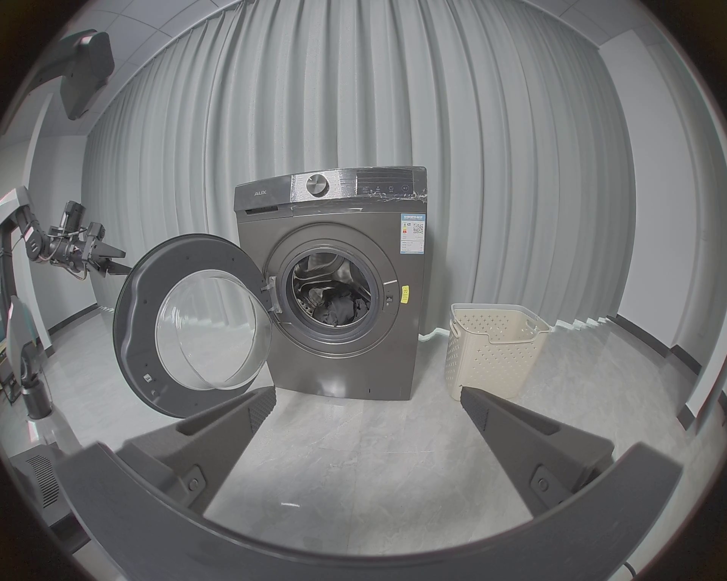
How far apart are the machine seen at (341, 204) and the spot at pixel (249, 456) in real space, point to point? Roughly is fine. 857 mm.
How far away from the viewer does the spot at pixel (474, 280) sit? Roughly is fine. 1080 mm.
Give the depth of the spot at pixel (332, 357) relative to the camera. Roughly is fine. 680 mm.
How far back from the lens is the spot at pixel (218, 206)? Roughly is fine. 1029 mm.
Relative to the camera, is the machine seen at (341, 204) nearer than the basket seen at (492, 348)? Yes.
